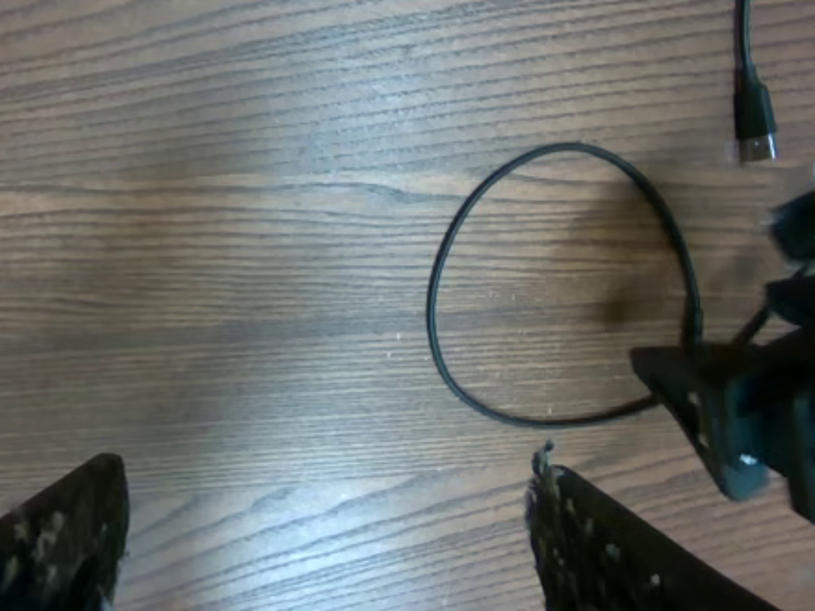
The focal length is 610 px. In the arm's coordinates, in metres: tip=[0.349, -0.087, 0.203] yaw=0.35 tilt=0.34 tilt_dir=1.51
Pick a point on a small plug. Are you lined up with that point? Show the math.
Small plug: pixel (752, 97)
Going straight down, the gripper lands at: (278, 284)
Offset right in the picture ≈ 0.250 m
Offset up in the picture ≈ 0.097 m
Picture right, in the arm's axes = (cos(yaw), sin(yaw)) = (cos(0.35), sin(0.35)) = (0.939, 0.343)
Picture up, in the arm's axes = (-sin(yaw), cos(yaw)) = (-0.343, 0.939)
Move = offset right * picture right + offset up * picture up = 0.250 * (0.939, 0.343) + 0.097 * (-0.343, 0.939) = (0.201, 0.177) m
Goal = tip + move = (0.349, -0.087) + (0.201, 0.177) = (0.550, 0.090) m
Distance to move = sqrt(0.201^2 + 0.177^2) = 0.268 m
Lined up (within 0.02 m)? 0.268 >= 0.02, so no
